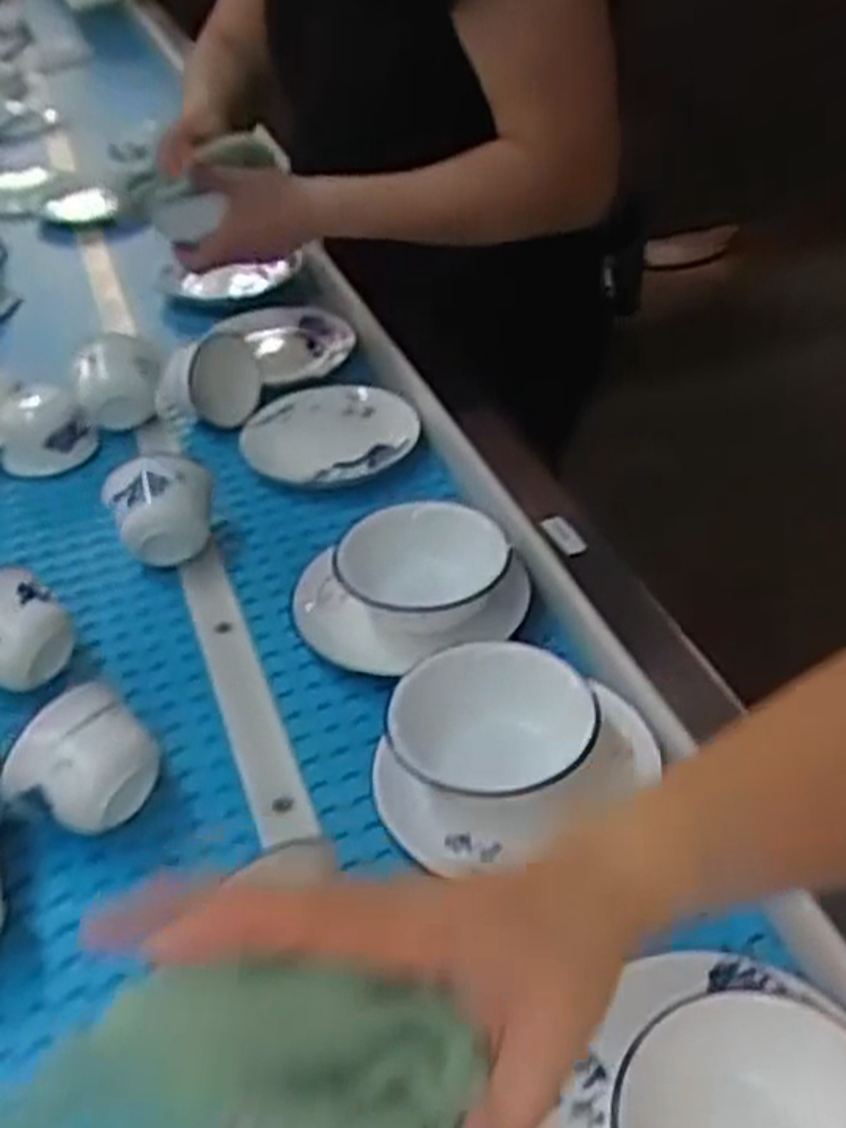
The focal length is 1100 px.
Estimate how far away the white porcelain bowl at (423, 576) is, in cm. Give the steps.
Endpoints: (331, 567), (511, 567)
Physical size: about 11.6 cm
Apparent size = 511 - 331 = 180 px
Depth = focal length * physical size / apparent size = 1100 * 11.6 / 180 = 70.9 cm
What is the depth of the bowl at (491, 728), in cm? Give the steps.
Endpoints: (385, 720), (599, 720)
Physical size: about 11.6 cm
Apparent size = 599 - 385 = 214 px
Depth = focal length * physical size / apparent size = 1100 * 11.6 / 214 = 59.6 cm
